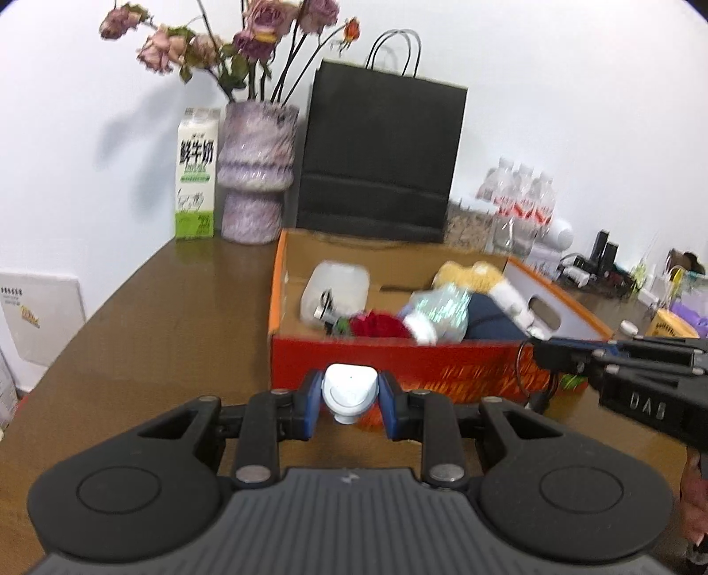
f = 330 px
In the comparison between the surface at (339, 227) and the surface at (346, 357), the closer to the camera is the surface at (346, 357).
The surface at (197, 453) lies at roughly 66 mm from the camera.
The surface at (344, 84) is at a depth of 457 mm.
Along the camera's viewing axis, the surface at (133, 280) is 375 mm out.
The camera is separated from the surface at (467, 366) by 228 mm.
